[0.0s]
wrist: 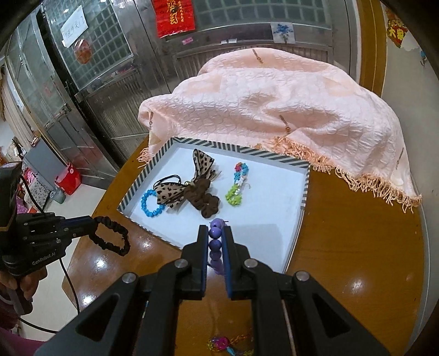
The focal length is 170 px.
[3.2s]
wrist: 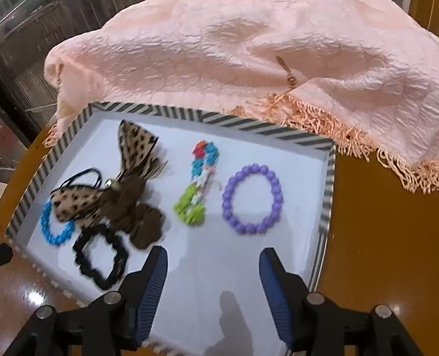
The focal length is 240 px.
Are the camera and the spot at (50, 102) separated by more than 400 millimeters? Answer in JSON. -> {"answer": true}
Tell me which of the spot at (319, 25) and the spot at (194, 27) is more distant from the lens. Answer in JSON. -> {"answer": "spot at (194, 27)"}
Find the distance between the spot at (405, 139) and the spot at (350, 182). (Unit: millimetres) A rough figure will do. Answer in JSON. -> {"answer_mm": 100}
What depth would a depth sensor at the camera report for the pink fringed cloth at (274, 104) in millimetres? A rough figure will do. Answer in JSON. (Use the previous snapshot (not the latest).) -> {"answer_mm": 338}
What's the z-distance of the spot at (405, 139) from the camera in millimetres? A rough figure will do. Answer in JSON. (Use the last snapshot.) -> {"answer_mm": 222}
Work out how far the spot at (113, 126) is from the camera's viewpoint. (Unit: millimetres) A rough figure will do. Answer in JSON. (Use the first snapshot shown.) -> {"answer_mm": 1032}
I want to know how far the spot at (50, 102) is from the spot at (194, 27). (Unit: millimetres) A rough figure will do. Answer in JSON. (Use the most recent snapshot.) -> {"answer_mm": 989}
